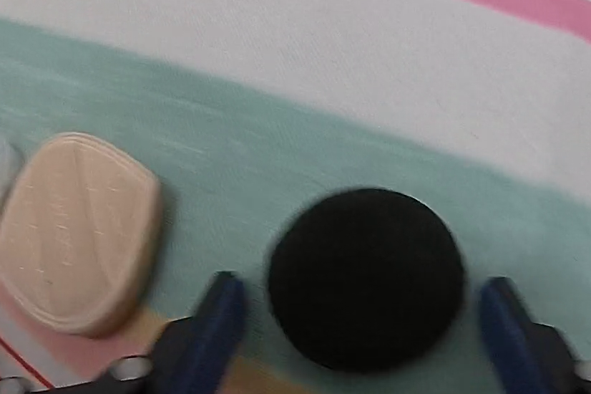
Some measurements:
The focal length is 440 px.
### 90 mm wide hole, the black foam ball pass or not
1) Yes
2) No
1

